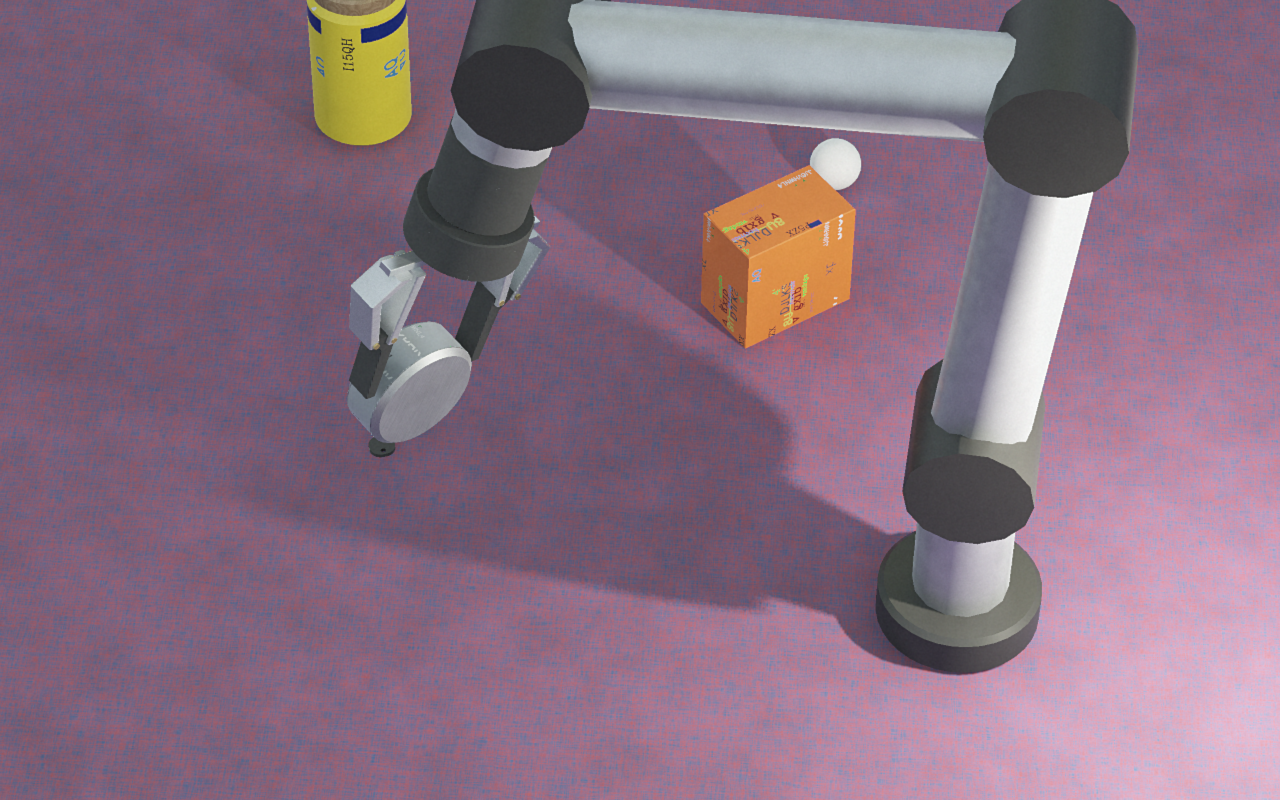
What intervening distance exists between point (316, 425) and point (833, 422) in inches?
14.90

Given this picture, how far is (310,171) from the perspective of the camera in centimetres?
293.8

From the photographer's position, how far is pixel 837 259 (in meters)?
2.80

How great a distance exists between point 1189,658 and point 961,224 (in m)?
0.46

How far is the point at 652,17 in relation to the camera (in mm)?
2313

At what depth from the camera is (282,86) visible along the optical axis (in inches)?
118.38

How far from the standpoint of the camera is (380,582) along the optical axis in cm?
264.3

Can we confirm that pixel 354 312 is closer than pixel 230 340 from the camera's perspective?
Yes

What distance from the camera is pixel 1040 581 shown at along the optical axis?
102.64 inches

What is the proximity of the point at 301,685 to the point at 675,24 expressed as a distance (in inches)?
22.26

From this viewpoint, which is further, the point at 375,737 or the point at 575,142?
the point at 575,142

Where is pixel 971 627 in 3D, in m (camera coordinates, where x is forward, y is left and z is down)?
(2.574, -0.227, 0.156)

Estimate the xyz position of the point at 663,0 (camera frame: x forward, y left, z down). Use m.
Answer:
(3.085, -0.019, -0.328)

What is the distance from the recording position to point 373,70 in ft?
9.51

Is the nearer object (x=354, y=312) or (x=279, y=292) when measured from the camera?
(x=354, y=312)

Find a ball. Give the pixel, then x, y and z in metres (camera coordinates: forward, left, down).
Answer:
(836,162), at (2.900, -0.152, -0.183)

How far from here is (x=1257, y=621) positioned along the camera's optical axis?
8.615 ft

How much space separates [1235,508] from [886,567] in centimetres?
27.4
